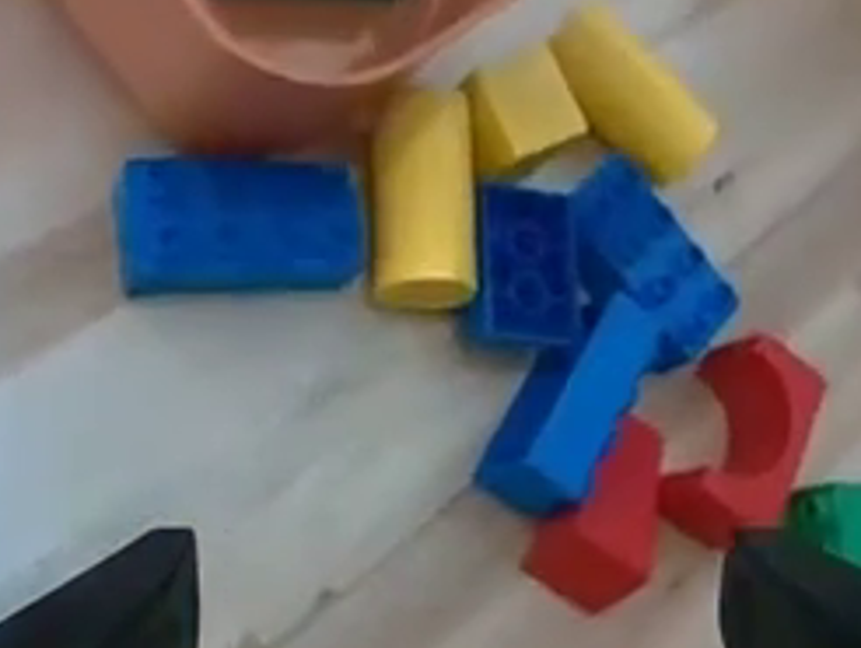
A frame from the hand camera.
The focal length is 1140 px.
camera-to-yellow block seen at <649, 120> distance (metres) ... 0.36
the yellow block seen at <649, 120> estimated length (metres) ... 0.06
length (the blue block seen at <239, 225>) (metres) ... 0.07
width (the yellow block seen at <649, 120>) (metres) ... 0.03
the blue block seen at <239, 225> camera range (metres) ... 0.30
